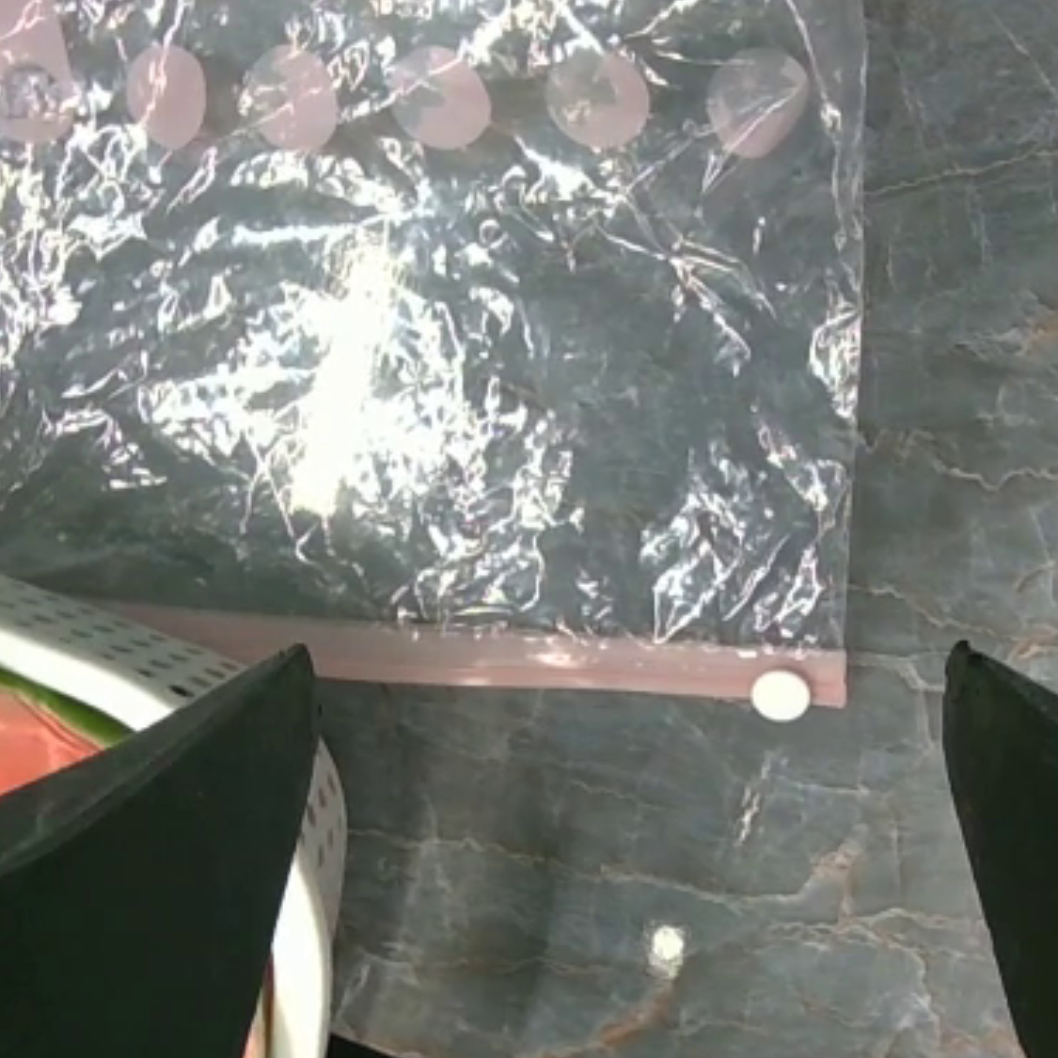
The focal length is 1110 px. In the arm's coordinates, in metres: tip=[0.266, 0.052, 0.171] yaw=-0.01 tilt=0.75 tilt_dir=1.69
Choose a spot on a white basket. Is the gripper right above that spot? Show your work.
White basket: at (134, 672)
Going straight down, the gripper lands at: (702, 532)
Error right in the image: about -0.123 m
Error up in the image: about -0.022 m
Image right, in the arm's axes = (cos(yaw), sin(yaw)) = (cos(-0.01), sin(-0.01)) = (1.000, -0.010)
Image up, in the arm's axes = (-sin(yaw), cos(yaw)) = (0.010, 1.000)
Move = error right * image right + error up * image up = -0.123 * (1.000, -0.010) + (-0.022) * (0.010, 1.000) = (-0.123, -0.021) m
Target = tip + move = (0.266, 0.052) + (-0.123, -0.021) = (0.143, 0.031) m
Length of the move = sqrt((-0.123)^2 + (-0.021)^2) = 0.125 m
Lined up (within 0.02 m)? 0.125 >= 0.02, so no
